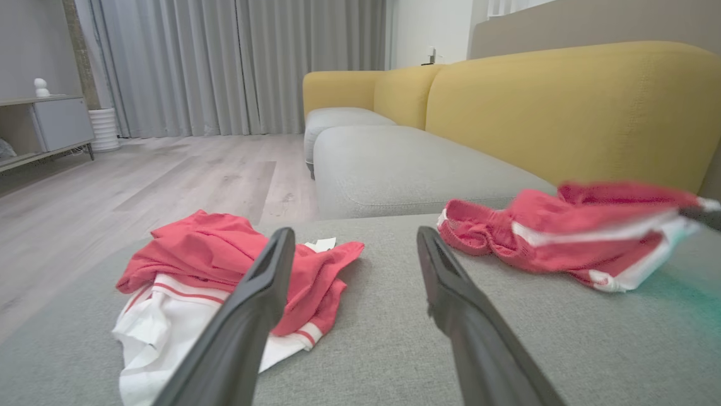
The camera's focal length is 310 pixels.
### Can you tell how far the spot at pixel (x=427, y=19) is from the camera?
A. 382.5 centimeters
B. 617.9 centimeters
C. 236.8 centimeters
C

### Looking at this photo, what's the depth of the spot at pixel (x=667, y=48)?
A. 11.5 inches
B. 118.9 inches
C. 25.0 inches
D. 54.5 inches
C

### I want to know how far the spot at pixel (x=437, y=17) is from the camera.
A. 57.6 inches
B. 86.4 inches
B

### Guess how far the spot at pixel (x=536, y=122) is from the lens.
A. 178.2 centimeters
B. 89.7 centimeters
B

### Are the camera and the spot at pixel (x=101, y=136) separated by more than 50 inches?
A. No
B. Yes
B

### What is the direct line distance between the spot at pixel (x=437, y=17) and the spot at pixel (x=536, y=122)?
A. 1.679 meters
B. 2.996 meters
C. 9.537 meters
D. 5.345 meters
A

